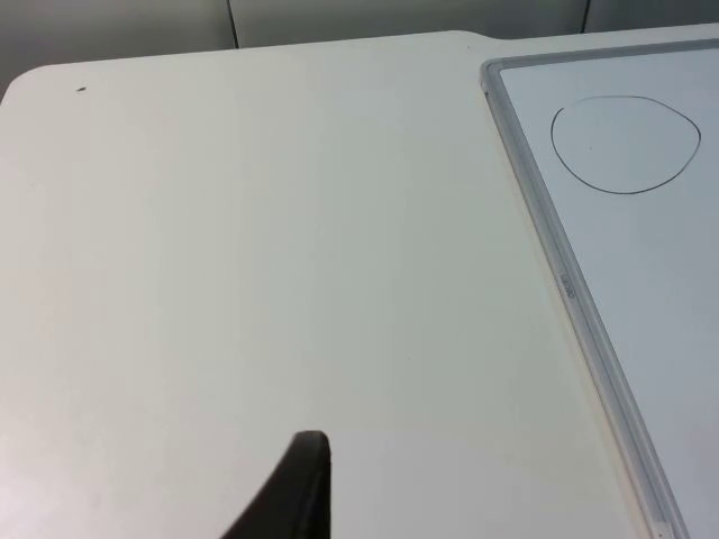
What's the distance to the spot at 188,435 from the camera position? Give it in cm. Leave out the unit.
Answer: 43
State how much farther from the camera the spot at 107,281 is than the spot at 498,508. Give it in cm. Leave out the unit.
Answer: 13
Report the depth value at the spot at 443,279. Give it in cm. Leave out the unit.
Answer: 51
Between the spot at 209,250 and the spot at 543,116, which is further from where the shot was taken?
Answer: spot at 543,116
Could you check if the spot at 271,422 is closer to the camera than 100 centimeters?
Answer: Yep
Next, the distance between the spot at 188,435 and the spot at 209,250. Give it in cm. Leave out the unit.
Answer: 16
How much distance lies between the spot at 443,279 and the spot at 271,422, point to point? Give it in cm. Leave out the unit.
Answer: 17
